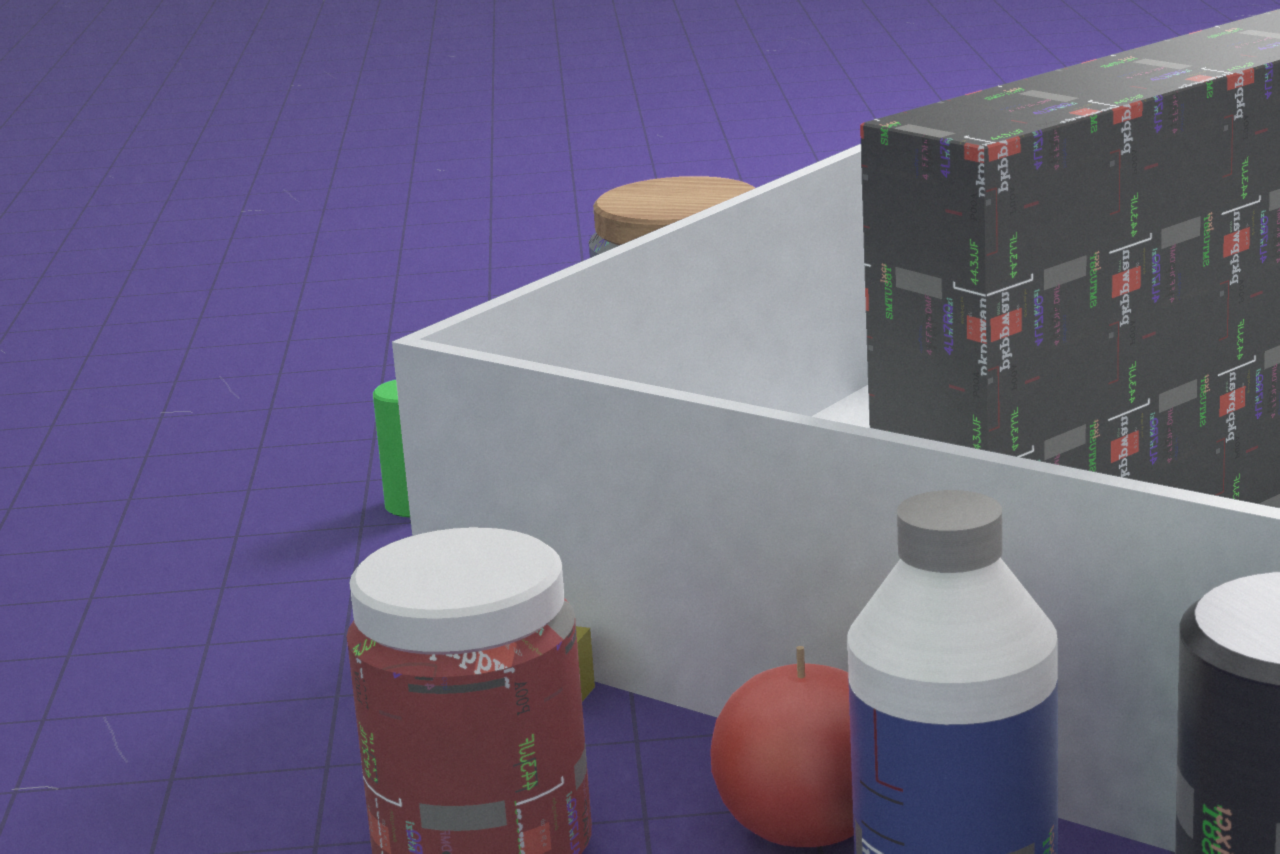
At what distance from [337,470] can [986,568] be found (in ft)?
1.611

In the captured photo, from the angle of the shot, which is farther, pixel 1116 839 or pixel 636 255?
pixel 636 255

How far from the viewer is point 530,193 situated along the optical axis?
1.554 metres

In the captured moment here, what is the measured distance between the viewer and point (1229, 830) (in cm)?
61.9

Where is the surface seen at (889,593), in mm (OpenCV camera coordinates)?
(72, 48, 685)

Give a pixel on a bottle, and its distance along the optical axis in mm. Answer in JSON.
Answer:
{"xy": [953, 694], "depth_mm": 668}

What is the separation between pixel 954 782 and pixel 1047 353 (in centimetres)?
18.8

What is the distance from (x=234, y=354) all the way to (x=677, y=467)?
1.675 ft

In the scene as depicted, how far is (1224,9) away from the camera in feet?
6.467

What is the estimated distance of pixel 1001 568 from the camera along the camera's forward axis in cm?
68.2

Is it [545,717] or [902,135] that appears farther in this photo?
[902,135]

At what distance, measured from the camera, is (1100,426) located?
2.746 feet

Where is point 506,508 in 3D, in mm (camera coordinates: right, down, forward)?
(-50, 30, 884)

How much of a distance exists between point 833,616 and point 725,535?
0.048 m

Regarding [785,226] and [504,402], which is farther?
[785,226]

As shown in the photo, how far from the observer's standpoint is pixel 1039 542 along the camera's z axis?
0.741 m

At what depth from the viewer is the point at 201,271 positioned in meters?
1.431

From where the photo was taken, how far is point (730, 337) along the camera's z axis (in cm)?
105.9
